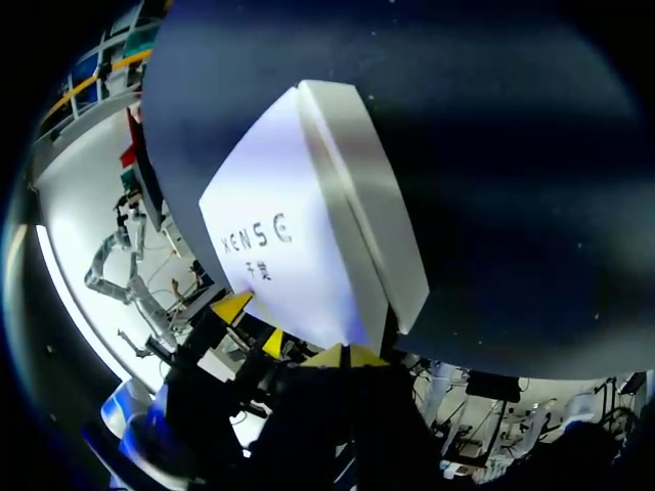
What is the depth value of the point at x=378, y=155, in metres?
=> That's 0.096 m.
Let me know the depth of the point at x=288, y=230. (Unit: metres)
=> Its depth is about 0.104 m.
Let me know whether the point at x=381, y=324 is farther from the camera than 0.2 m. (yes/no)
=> no
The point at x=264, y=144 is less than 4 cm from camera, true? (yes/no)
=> no
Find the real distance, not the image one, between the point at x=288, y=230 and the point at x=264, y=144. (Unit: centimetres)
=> approx 4.6 cm
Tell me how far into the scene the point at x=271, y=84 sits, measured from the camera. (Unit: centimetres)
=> That's 10.7 cm.
